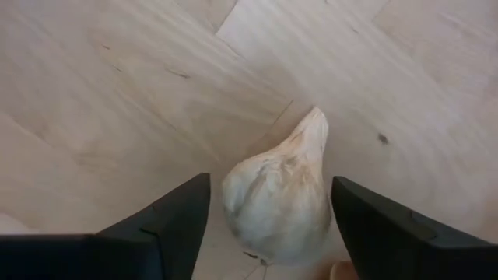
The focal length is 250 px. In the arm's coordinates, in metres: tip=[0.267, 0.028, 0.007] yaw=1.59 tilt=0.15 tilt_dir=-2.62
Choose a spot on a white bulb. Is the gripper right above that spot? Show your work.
White bulb: at (280, 198)
Where the gripper would land: (274, 183)
Error right in the image ≈ 0.002 m
Error up in the image ≈ -0.004 m
Image right, in the arm's axes = (cos(yaw), sin(yaw)) = (cos(1.59), sin(1.59)) = (-0.019, 1.000)
Image up, in the arm's axes = (-sin(yaw), cos(yaw)) = (-1.000, -0.019)
Move = error right × image right + error up × image up = 0.002 × (-0.019, 1.000) + (-0.004) × (-1.000, -0.019) = (0.004, 0.002) m
Target = tip + move = (0.267, 0.028) + (0.004, 0.002) = (0.271, 0.030) m
Distance to move = √(0.004² + 0.002²) = 0.004 m
Lined up (within 0.02 m)? 0.004 < 0.02, so yes
